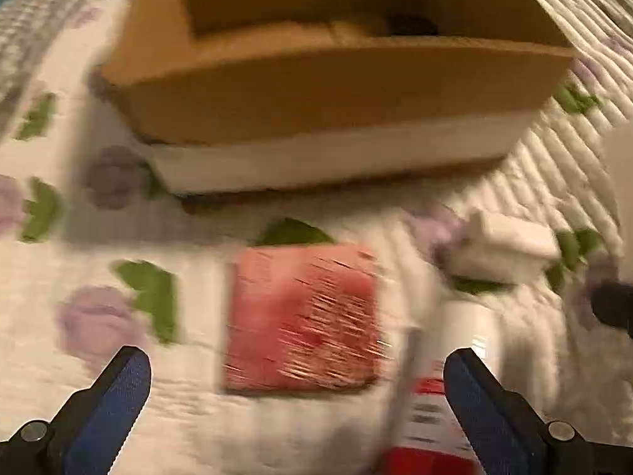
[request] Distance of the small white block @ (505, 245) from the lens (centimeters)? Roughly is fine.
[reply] 17 centimeters
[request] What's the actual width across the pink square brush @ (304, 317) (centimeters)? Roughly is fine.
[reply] 7 centimeters
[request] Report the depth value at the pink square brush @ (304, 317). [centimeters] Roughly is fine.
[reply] 16 centimeters
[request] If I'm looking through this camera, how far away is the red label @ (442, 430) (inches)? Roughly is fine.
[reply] 5 inches
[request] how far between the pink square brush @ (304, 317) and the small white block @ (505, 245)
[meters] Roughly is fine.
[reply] 0.10 meters
